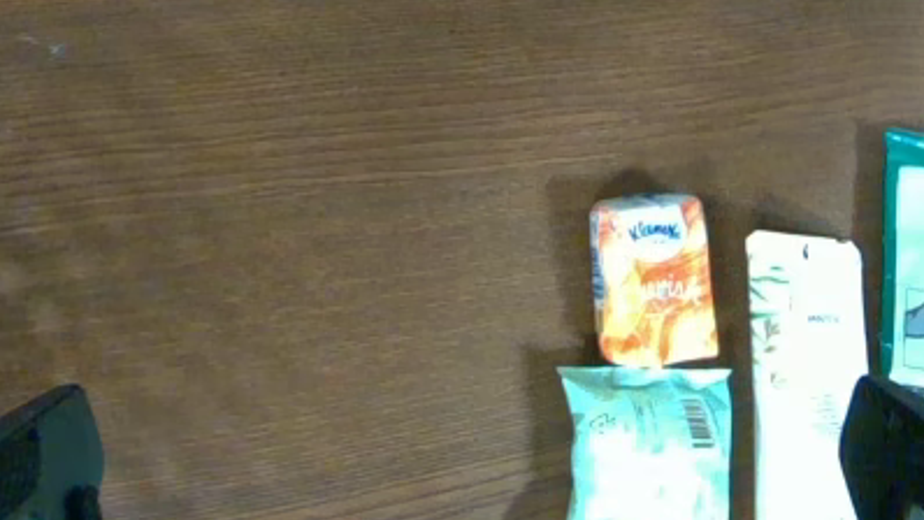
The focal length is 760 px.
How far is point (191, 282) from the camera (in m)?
0.350
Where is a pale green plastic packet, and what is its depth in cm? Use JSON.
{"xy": [651, 414], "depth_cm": 34.4}
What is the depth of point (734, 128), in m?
0.394
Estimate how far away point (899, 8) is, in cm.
41.5
